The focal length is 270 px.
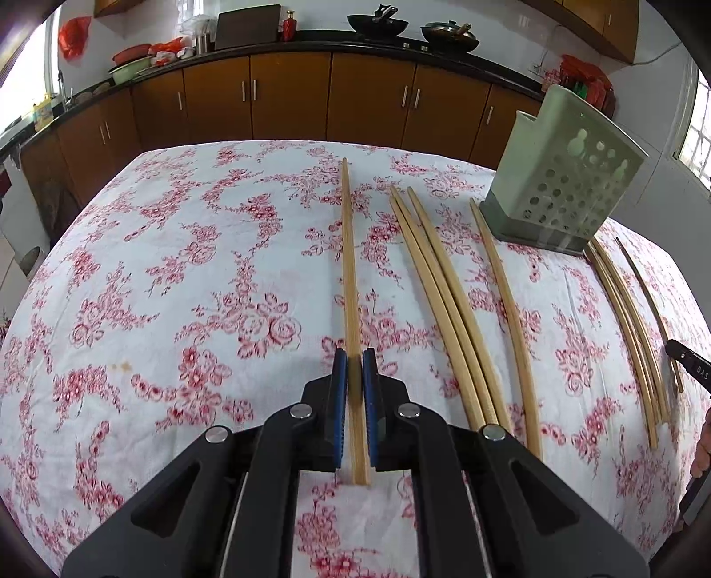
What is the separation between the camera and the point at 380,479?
0.310 feet

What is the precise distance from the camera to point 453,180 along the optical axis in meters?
0.26

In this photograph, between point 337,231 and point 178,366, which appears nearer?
point 178,366

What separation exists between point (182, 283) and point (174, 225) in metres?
0.07

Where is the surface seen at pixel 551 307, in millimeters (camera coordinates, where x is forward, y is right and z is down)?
(166, 147, 14)

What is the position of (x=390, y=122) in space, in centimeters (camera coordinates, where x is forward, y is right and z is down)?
(112.5, 16.9, -78.7)

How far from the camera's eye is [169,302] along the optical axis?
13.6 centimetres

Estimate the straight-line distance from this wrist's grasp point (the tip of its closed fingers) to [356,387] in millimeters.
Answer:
15

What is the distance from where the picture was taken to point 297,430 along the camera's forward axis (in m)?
0.07

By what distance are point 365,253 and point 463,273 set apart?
68 millimetres

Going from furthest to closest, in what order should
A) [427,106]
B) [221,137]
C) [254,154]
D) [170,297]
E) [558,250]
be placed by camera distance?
[221,137], [427,106], [254,154], [558,250], [170,297]

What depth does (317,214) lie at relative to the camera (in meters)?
0.20

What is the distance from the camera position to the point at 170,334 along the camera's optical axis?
0.12 metres

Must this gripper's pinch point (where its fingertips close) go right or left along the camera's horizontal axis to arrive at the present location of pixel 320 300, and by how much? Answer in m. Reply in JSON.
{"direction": "left", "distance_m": 0.019}

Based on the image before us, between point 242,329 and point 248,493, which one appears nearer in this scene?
point 248,493

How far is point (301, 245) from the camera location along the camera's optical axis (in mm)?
176

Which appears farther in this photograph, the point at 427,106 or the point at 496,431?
the point at 427,106

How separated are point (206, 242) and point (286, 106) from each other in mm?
1224

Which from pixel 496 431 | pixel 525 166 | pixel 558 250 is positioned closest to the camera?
pixel 496 431

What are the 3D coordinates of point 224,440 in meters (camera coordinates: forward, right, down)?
(0.061, -0.036, 0.042)

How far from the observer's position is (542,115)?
12.9 centimetres

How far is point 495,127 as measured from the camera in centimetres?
107.6

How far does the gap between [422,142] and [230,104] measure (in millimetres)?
972

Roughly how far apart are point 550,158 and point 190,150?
37.7 centimetres

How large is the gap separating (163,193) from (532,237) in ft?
1.14

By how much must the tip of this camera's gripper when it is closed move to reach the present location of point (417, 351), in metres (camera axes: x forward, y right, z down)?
(0.006, 0.033, -0.002)

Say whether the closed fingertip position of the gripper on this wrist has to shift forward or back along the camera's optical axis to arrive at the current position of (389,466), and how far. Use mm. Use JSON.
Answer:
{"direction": "back", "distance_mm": 65}
